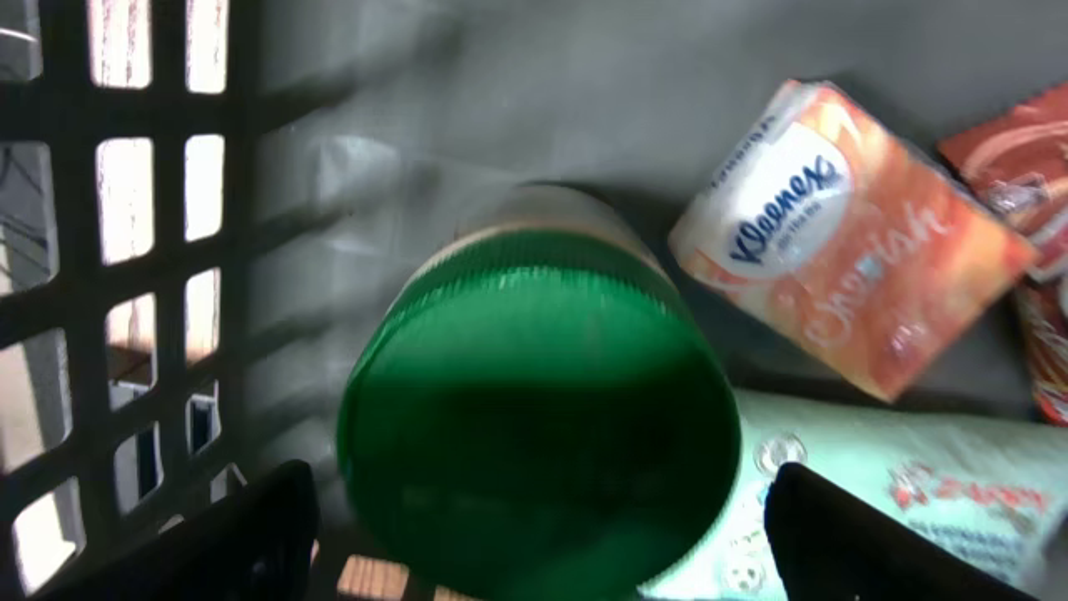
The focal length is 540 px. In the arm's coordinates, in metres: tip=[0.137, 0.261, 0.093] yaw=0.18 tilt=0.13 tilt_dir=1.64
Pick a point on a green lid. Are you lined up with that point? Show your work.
Green lid: at (539, 419)
Where the gripper would land: (532, 493)
Gap right in the image ≈ 0.000 m
Gap up in the image ≈ 0.019 m
Image right, in the arm's axes = (cos(yaw), sin(yaw)) = (cos(0.18), sin(0.18)) = (0.984, 0.179)
Image up, in the arm's axes = (-sin(yaw), cos(yaw)) = (-0.179, 0.984)
Move = gap right × image right + gap up × image up = 0.000 × (0.984, 0.179) + 0.019 × (-0.179, 0.984) = (-0.003, 0.019) m
Goal = tip + move = (0.137, 0.261) + (-0.003, 0.019) = (0.134, 0.280) m
Distance to move = √((-0.003)² + 0.019²) = 0.019 m
Lined up (within 0.02 m)? 0.019 < 0.02, so yes
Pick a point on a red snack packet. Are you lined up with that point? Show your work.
Red snack packet: at (1007, 156)
Where the gripper would land: (532, 493)
Gap right in the image ≈ 0.121 m
Gap up in the image ≈ 0.055 m
Image right, in the arm's axes = (cos(yaw), sin(yaw)) = (cos(0.18), sin(0.18)) = (0.984, 0.179)
Image up, in the arm's axes = (-sin(yaw), cos(yaw)) = (-0.179, 0.984)
Move = gap right × image right + gap up × image up = 0.121 × (0.984, 0.179) + 0.055 × (-0.179, 0.984) = (0.109, 0.076) m
Goal = tip + move = (0.137, 0.261) + (0.109, 0.076) = (0.246, 0.337) m
Distance to move = √(0.109² + 0.076²) = 0.133 m
Lined up (within 0.02 m)? 0.133 ≥ 0.02, so no
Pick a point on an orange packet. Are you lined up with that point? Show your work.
Orange packet: at (831, 234)
Where the gripper would land: (532, 493)
Gap right in the image ≈ 0.071 m
Gap up in the image ≈ 0.037 m
Image right, in the arm's axes = (cos(yaw), sin(yaw)) = (cos(0.18), sin(0.18)) = (0.984, 0.179)
Image up, in the arm's axes = (-sin(yaw), cos(yaw)) = (-0.179, 0.984)
Move = gap right × image right + gap up × image up = 0.071 × (0.984, 0.179) + 0.037 × (-0.179, 0.984) = (0.063, 0.049) m
Goal = tip + move = (0.137, 0.261) + (0.063, 0.049) = (0.200, 0.310) m
Distance to move = √(0.063² + 0.049²) = 0.080 m
Lined up (within 0.02 m)? 0.080 ≥ 0.02, so no
